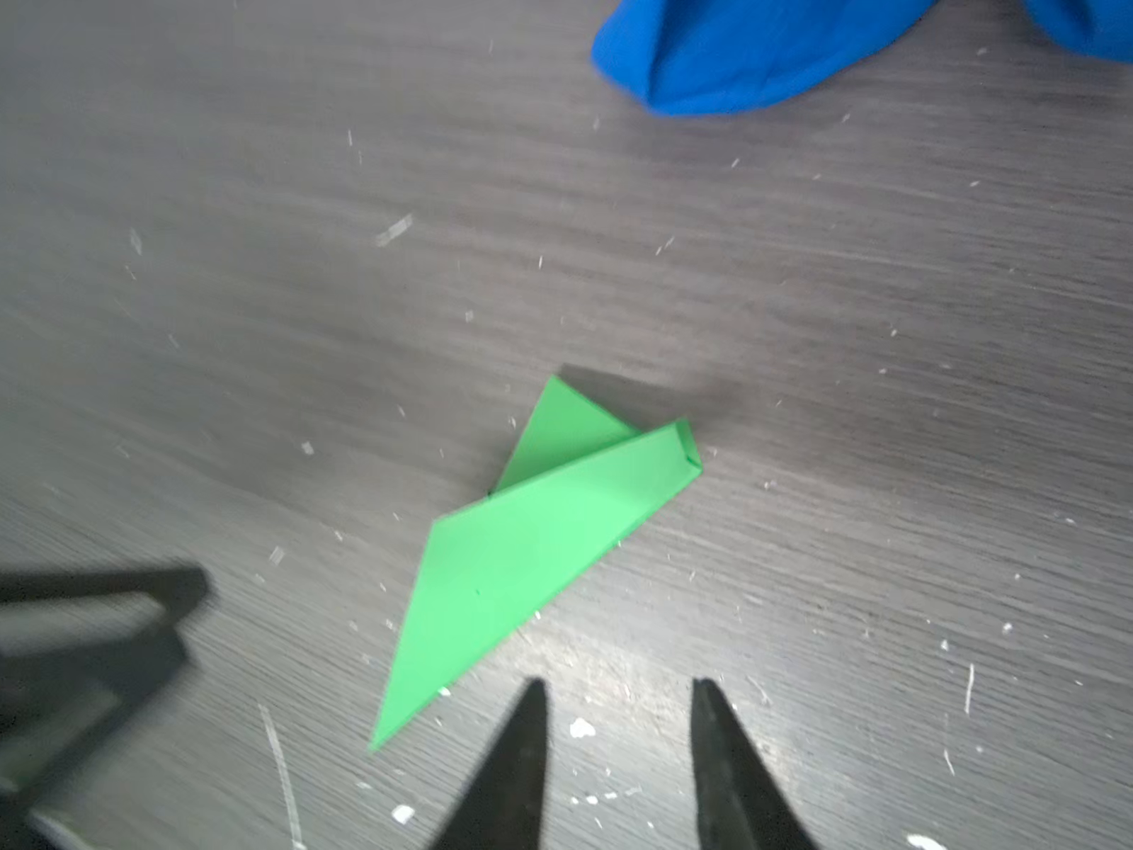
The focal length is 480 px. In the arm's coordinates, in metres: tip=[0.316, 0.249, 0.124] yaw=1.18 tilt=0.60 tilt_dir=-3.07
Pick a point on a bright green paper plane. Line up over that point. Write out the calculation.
Bright green paper plane: at (588, 476)
Going straight down, the gripper lands at: (696, 574)
Error right in the picture ~ -0.033 m
Error up in the picture ~ 0.040 m
Picture right, in the arm's axes = (cos(yaw), sin(yaw)) = (cos(1.18), sin(1.18)) = (0.381, 0.925)
Picture up, in the arm's axes = (-sin(yaw), cos(yaw)) = (-0.925, 0.381)
Move = error right * picture right + error up * picture up = -0.033 * (0.381, 0.925) + 0.040 * (-0.925, 0.381) = (-0.050, -0.015) m
Target = tip + move = (0.316, 0.249) + (-0.050, -0.015) = (0.266, 0.234) m
Length of the move = sqrt((-0.050)**2 + (-0.015)**2) = 0.052 m
Lined up before the move (within 0.02 m)? 0.052 >= 0.02, so no
